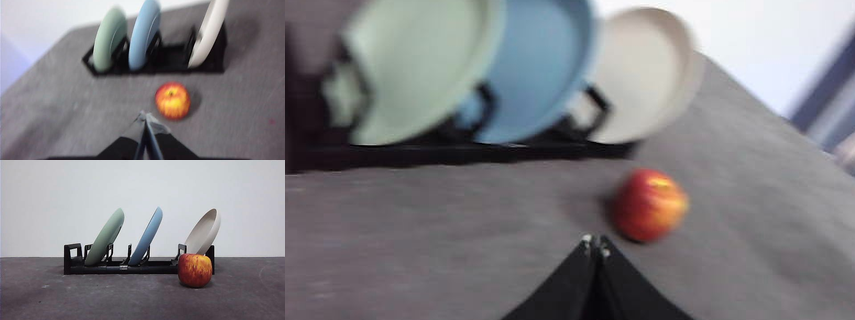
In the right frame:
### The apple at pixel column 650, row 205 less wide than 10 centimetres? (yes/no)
Yes

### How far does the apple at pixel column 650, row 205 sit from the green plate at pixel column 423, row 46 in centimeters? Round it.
28 centimetres

